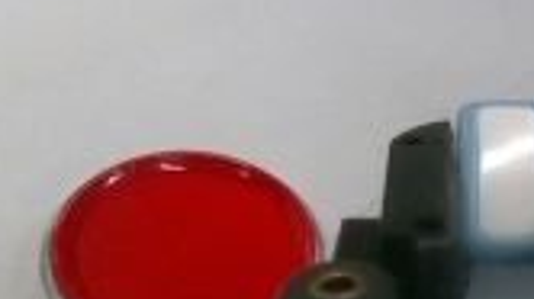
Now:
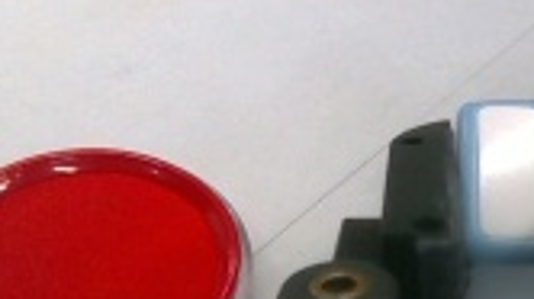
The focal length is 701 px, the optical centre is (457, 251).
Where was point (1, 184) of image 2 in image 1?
[115, 179]
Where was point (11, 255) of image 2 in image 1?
[122, 242]
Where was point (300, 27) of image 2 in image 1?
[359, 42]
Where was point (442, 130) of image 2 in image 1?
on the gripper
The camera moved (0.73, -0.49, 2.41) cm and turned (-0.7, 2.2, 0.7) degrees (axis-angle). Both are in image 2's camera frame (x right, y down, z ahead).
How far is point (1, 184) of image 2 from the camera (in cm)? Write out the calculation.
Match in image 1: (115, 179)
Lens distortion: small
Corrected for the turn = (115, 179) rotated by (0.7, -2.2, -0.7) degrees = (80, 173)
Parallax in x = 80 - 1 = 79 px
Pixels from centre = 80 - 457 = -377 px
Depth = (focal length * move right - pixels from centre * move ahead) / parallax = (701 * 0.73 - (-377) * 2.41) / 79 = (511.73 - (-908.57)) / 79 = 1420.3 / 79 = 18.0 cm
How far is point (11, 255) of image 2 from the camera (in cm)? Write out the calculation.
Match in image 1: (122, 242)
Lens distortion: small
Corrected for the turn = (122, 242) rotated by (0.7, -2.2, -0.7) degrees = (88, 238)
Parallax in x = 88 - 11 = 77 px
Pixels from centre = 88 - 457 = -369 px
Depth = (focal length * move right - pixels from centre * move ahead) / parallax = (701 * 0.73 - (-369) * 2.41) / 77 = (511.73 - (-889.29)) / 77 = 1401.02 / 77 = 18.2 cm
